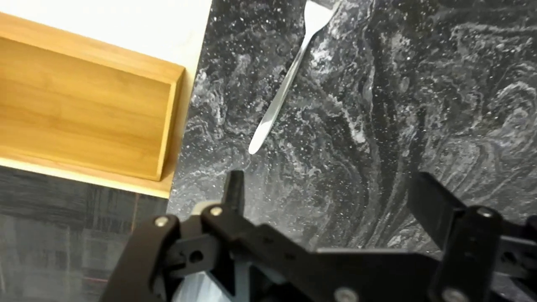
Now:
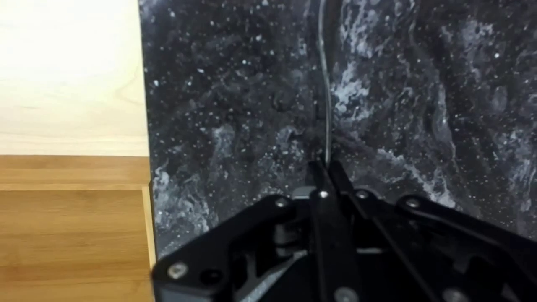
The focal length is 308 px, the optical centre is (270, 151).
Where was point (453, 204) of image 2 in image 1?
[363, 140]
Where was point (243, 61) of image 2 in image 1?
[266, 20]
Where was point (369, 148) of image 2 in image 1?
[324, 92]
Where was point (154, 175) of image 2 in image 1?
[198, 72]
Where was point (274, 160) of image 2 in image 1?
[268, 83]
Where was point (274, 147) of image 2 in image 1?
[270, 76]
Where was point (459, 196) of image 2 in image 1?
[368, 136]
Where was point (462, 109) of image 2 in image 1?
[382, 84]
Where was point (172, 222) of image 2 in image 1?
[200, 104]
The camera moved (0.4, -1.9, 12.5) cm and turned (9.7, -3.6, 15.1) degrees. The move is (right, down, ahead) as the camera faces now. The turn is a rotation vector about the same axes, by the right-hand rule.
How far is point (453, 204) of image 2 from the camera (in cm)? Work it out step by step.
Same point in image 1: (363, 140)
Lens distortion: small
Corrected for the turn = (363, 140) rotated by (-9.7, 3.6, -15.1) degrees = (385, 165)
Disparity in x = 385 - 453 = -68 px
Pixels from centre = 385 - 270 = 115 px
Depth = (focal length * move right - pixels from centre * move ahead) / disparity = (308 * 0.4 - 115 * 12.5) / (-68) = (123.2 - 1437.5) / (-68) = -1314.3 / (-68) = 19.3 cm
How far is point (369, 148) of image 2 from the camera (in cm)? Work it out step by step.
Same point in image 1: (324, 92)
Lens distortion: small
Corrected for the turn = (324, 92) rotated by (-9.7, 3.6, -15.1) degrees = (332, 130)
Disparity in x = 332 - 369 = -37 px
Pixels from centre = 332 - 270 = 62 px
Depth = (focal length * move right - pixels from centre * move ahead) / disparity = (308 * 0.4 - 62 * 12.5) / (-37) = (123.2 - 775) / (-37) = -651.8 / (-37) = 17.6 cm
